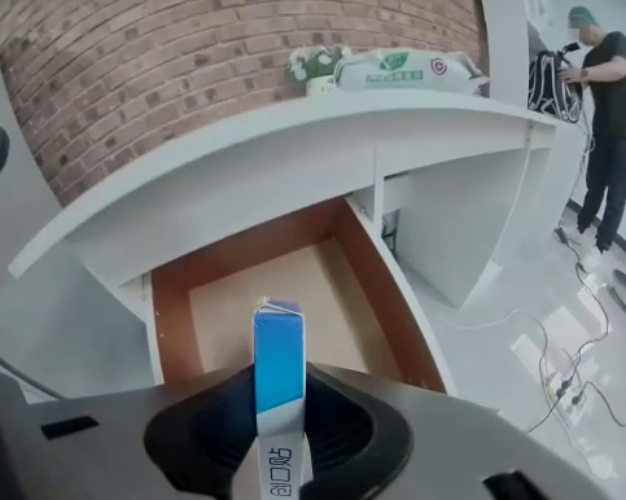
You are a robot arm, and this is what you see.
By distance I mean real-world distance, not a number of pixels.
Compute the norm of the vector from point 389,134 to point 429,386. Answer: 9.9 inches or so.
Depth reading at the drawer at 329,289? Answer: The drawer at 329,289 sits about 10.6 inches away.
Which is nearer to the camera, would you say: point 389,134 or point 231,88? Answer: I'd say point 389,134.
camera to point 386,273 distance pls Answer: About 8.0 inches.
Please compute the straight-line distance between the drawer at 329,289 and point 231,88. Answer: Somewhere around 25.0 inches.
